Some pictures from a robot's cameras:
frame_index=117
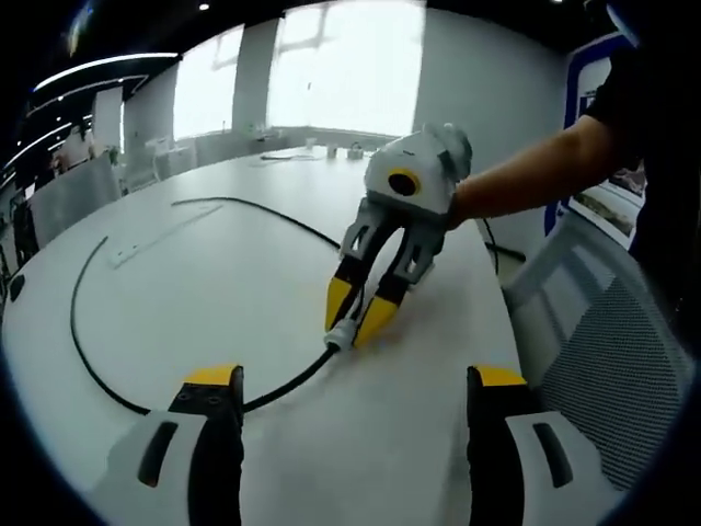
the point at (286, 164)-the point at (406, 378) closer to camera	the point at (406, 378)
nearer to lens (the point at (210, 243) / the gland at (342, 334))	the gland at (342, 334)
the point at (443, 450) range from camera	12cm
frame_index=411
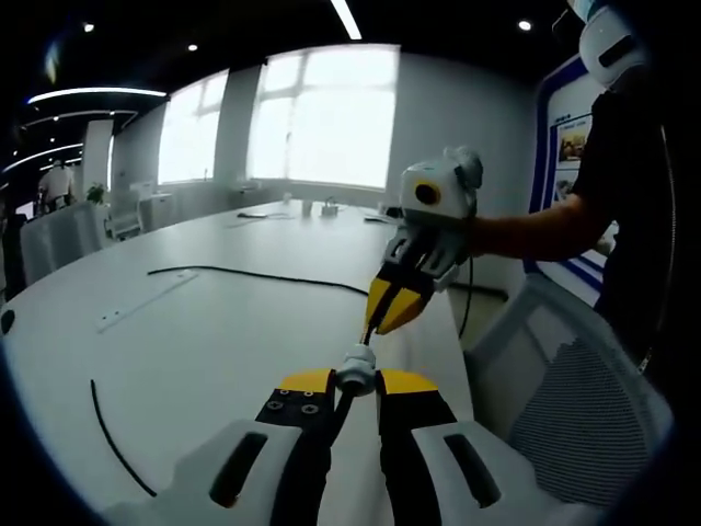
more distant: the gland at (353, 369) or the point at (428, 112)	the point at (428, 112)
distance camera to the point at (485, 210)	209cm
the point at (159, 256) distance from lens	53cm
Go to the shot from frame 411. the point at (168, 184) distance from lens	277cm
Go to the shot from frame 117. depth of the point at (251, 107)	227cm
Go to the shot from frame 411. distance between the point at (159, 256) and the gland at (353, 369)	73cm
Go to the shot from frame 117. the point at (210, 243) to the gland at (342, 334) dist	28cm
